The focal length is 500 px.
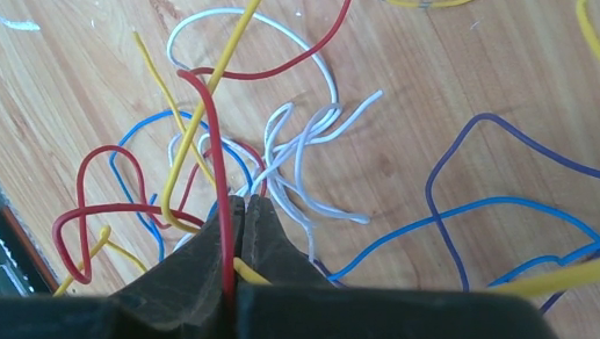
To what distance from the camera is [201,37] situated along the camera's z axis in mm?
200

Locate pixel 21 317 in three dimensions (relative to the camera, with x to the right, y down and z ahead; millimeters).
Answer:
(-19, 10, 32)

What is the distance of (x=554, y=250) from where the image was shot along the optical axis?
0.175 m

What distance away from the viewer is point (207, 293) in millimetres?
79

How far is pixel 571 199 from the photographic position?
165 millimetres

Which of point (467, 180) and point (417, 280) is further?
point (417, 280)

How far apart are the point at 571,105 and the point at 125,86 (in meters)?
0.182

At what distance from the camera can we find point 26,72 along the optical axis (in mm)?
259

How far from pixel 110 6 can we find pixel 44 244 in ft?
0.622

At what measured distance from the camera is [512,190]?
0.564ft

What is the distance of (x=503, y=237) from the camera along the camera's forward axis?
18.0 centimetres

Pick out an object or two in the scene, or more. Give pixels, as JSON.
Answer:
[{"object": "red wire", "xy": [221, 165]}]

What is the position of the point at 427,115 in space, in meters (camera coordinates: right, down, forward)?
(0.043, -0.019, 0.173)

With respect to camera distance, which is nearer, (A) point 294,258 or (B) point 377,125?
(A) point 294,258

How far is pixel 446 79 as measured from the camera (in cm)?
16.5

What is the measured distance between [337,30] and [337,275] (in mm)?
105

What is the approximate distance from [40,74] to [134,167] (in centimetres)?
7.3

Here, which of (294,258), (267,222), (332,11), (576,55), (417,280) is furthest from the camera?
(417,280)
